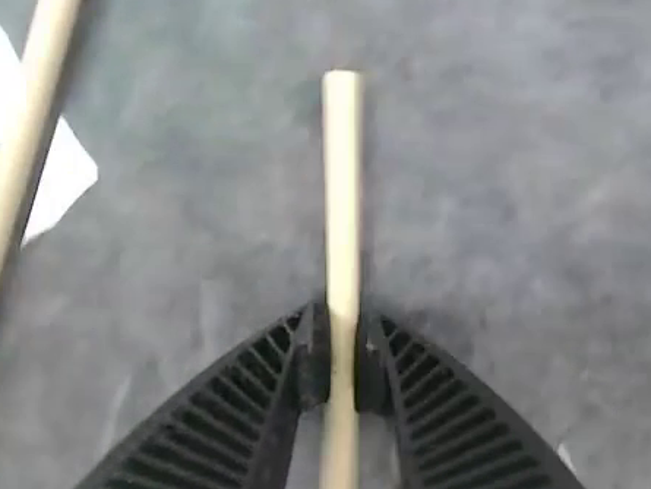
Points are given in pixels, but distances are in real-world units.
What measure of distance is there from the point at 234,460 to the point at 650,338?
0.091 m

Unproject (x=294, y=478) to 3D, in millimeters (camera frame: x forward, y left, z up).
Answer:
(143, 6, -49)

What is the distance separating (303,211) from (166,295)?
0.032 m

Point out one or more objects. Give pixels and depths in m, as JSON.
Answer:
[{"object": "single wooden chopstick", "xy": [344, 183], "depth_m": 0.128}]

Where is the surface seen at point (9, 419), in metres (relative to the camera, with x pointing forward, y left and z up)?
(0.142, 0.064, -0.035)

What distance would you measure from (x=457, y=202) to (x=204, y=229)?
0.166 ft

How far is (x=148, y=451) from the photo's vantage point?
94 mm

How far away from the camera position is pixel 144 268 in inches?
5.32

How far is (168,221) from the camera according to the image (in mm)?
133

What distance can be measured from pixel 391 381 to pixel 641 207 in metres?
0.064

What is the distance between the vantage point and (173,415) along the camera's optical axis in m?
0.099

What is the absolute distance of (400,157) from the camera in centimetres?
12.9

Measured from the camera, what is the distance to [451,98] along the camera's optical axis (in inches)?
4.99

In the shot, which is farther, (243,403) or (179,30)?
(179,30)

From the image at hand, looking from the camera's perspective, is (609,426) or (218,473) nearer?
(218,473)

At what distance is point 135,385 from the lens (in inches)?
5.51

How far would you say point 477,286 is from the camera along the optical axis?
5.28 inches
